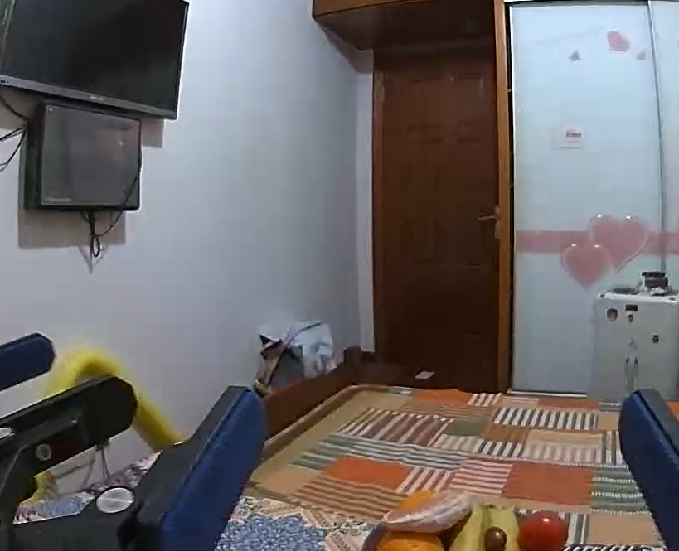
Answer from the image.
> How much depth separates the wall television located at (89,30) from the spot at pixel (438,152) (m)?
It's 1.71 m farther away.
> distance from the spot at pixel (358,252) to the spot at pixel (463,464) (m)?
They're about 2.26 m apart.
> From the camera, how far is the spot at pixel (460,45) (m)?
It's 2.85 m away.
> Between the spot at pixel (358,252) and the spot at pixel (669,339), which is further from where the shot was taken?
the spot at pixel (358,252)
